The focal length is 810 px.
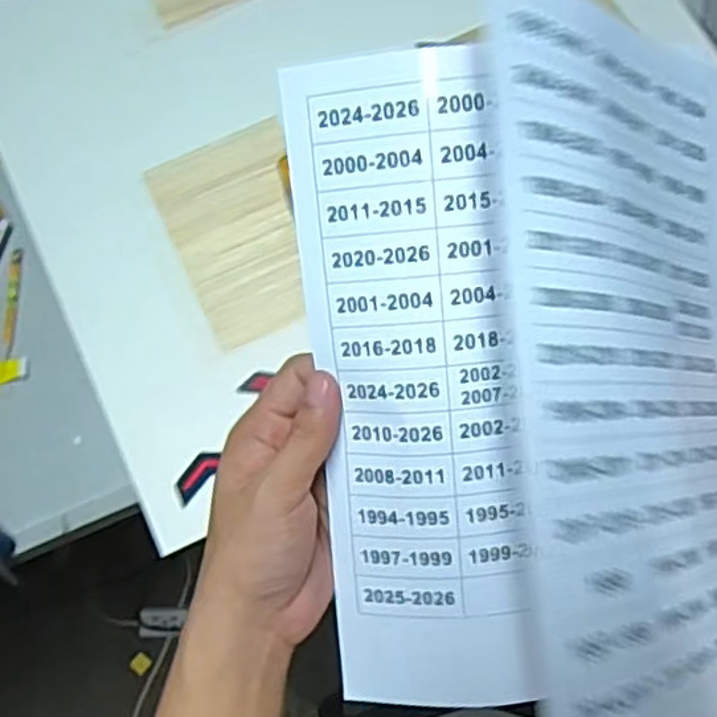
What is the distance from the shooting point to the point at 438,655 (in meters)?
0.38

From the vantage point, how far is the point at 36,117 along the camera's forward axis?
788 millimetres

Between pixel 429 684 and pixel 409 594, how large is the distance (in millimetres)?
46

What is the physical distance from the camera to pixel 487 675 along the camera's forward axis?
0.37 metres

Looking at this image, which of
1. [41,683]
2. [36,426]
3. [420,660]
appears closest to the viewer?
[420,660]

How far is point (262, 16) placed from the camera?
2.690 ft

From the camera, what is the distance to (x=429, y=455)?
0.36 meters

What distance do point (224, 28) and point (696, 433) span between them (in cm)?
65.4

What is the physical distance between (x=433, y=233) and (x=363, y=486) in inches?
4.70

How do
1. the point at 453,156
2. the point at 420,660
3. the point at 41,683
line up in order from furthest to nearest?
the point at 41,683 → the point at 420,660 → the point at 453,156

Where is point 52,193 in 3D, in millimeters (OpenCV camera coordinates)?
(-286, -154, 765)

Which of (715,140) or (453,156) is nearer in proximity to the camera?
(453,156)

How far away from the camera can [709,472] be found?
352 millimetres

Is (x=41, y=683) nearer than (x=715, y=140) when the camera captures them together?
No

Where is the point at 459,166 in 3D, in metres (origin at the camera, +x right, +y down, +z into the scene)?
(0.042, -0.080, 0.340)

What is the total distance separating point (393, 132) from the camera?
344 mm

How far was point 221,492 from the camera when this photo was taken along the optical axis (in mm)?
365

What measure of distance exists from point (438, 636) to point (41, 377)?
19.03 inches

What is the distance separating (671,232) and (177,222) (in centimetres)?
51.1

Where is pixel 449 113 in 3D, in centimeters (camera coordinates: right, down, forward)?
(3.7, -10.1, 33.8)

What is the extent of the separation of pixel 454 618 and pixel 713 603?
0.367 feet

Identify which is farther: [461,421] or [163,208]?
[163,208]

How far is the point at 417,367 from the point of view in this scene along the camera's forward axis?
357 millimetres
